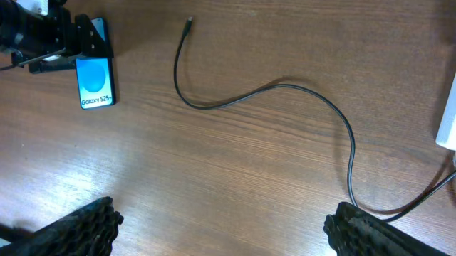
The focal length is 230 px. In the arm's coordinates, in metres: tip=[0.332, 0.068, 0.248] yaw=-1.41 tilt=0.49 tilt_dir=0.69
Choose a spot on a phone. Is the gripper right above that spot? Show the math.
Phone: pixel (94, 70)
Where the gripper would land: (271, 148)
Gap right in the image ≈ -0.309 m
Gap up in the image ≈ 0.130 m
Image right, in the arm's axes = (cos(yaw), sin(yaw)) = (cos(-1.41), sin(-1.41)) = (0.160, -0.987)
Image up, in the arm's axes = (-sin(yaw), cos(yaw)) = (0.987, 0.160)
Move = gap right · image right + gap up · image up = -0.309 · (0.160, -0.987) + 0.130 · (0.987, 0.160) = (0.079, 0.326) m
Target = tip + move = (0.332, 0.068) + (0.079, 0.326) = (0.411, 0.394) m
Distance to move = √(0.079² + 0.326²) = 0.335 m
Lined up (within 0.02 m)? 0.335 ≥ 0.02, so no
